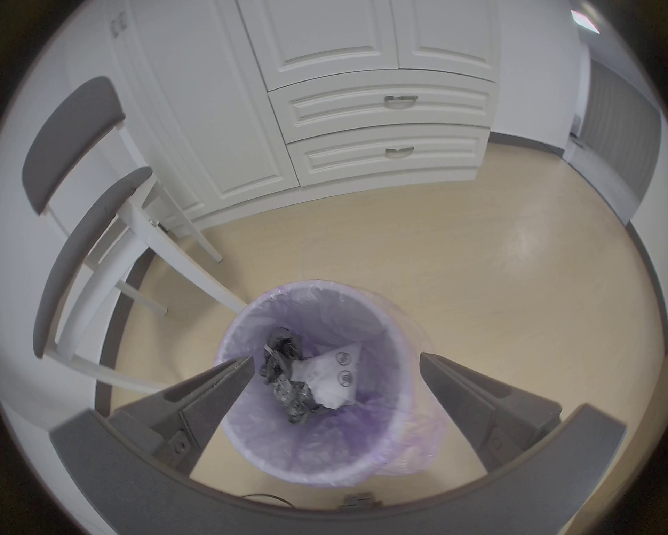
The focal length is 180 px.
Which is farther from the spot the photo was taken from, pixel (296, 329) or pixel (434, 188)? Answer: Depth comparison of pixel (296, 329) and pixel (434, 188): the farther is pixel (434, 188).
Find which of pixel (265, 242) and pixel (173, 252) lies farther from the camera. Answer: Of the two, pixel (265, 242) and pixel (173, 252), the farther is pixel (265, 242).
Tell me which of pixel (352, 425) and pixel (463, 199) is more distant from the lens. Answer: From the camera's viewpoint, the farther of pixel (352, 425) and pixel (463, 199) is pixel (463, 199).
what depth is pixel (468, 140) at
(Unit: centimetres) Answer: The distance from the camera to pixel (468, 140) is 50.8 cm.
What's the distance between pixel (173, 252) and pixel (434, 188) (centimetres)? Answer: distance from pixel (173, 252) to pixel (434, 188) is roughly 87.1 cm
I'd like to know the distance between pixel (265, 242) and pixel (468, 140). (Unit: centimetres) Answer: The real-world distance between pixel (265, 242) and pixel (468, 140) is approximately 89.4 cm.
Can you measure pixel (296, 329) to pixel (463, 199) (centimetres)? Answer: distance from pixel (296, 329) to pixel (463, 199) is roughly 77.6 cm
